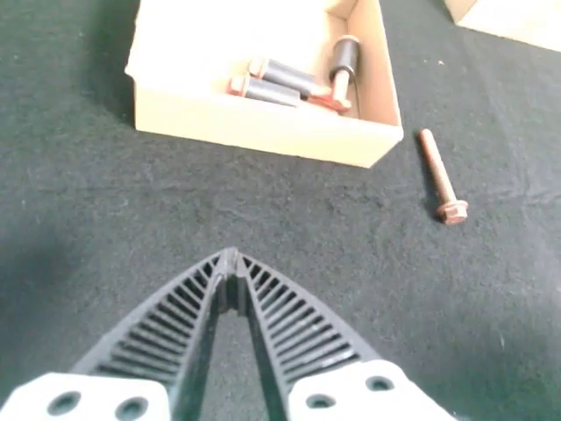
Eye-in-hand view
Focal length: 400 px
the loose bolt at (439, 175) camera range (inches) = 11.1
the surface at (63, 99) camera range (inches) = 9.0
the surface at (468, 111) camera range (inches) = 13.3
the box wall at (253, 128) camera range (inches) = 9.3
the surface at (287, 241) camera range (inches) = 9.0
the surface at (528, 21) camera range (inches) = 15.9
